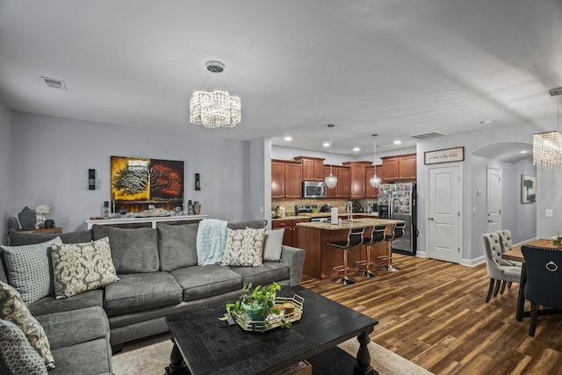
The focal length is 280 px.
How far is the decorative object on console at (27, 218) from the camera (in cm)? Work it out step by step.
Opposite edges: (27, 206), (27, 230)
True size ≈ 34.9 cm
Apparent size = 230 − 206 = 24 px
Depth = focal length × true size ÷ apparent size = 280 × 34.9 ÷ 24 = 407.2 cm
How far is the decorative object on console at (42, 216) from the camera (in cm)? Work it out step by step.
Opposite edges: (42, 204), (42, 228)
True size ≈ 36.9 cm
Apparent size = 228 − 204 = 24 px
Depth = focal length × true size ÷ apparent size = 280 × 36.9 ÷ 24 = 430.5 cm
